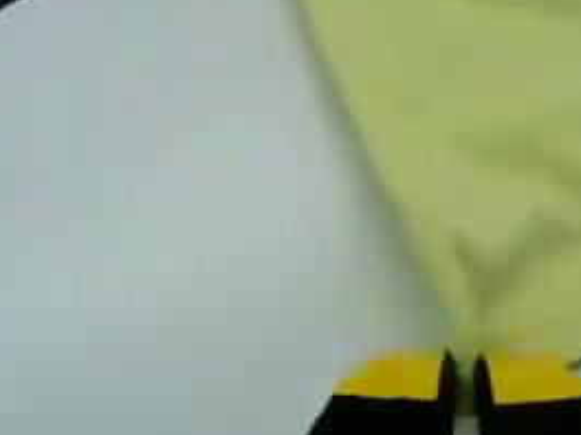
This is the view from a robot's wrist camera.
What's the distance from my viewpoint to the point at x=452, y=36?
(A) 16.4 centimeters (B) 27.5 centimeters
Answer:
(A)
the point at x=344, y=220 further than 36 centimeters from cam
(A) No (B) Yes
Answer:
(A)
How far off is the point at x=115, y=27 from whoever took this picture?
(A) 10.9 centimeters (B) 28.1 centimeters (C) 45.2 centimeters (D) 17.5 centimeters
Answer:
(D)
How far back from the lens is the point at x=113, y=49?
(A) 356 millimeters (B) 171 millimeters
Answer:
(B)
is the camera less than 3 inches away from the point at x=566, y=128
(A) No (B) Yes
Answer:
(A)
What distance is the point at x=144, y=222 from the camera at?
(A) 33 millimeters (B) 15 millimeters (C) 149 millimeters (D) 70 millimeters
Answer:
(C)
